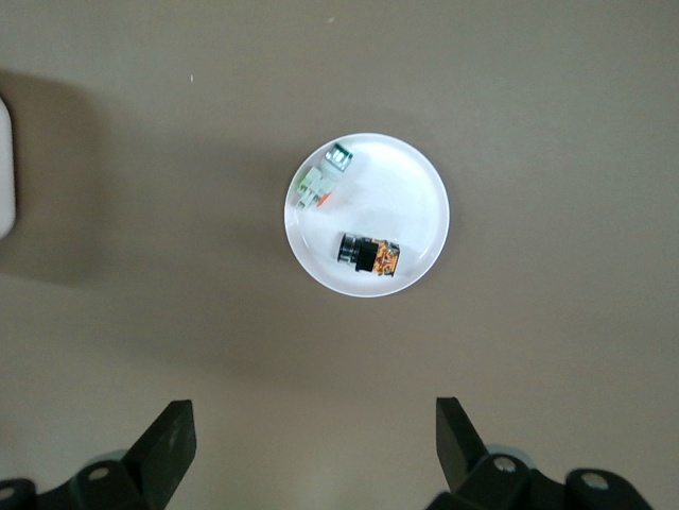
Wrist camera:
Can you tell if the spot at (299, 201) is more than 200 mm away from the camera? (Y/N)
Y

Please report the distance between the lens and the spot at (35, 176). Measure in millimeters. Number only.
511

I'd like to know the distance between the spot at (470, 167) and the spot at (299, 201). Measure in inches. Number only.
7.5

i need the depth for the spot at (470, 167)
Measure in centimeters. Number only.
45.0

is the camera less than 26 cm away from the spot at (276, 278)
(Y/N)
N

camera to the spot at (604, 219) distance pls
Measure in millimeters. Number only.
447

